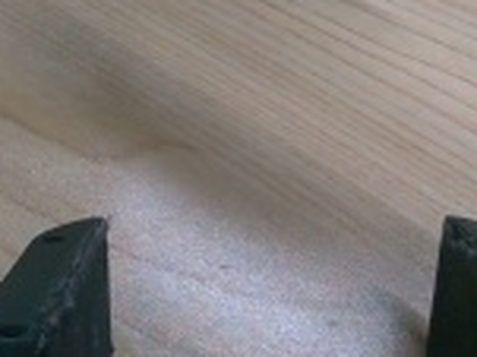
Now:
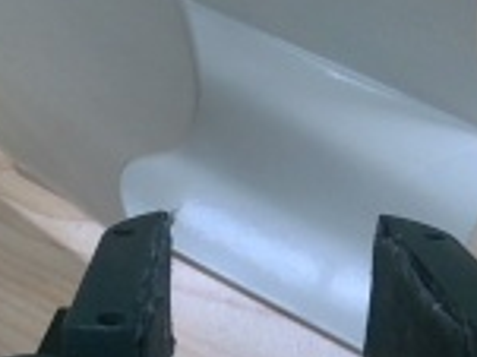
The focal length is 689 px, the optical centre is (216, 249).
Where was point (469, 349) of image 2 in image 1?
on the gripper
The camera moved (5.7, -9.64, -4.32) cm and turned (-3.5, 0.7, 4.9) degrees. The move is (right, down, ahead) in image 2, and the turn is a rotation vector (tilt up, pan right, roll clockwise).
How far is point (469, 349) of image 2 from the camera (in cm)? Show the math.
Match in image 1: it moves with the camera, so can't triangulate
Depth: about 7.4 cm
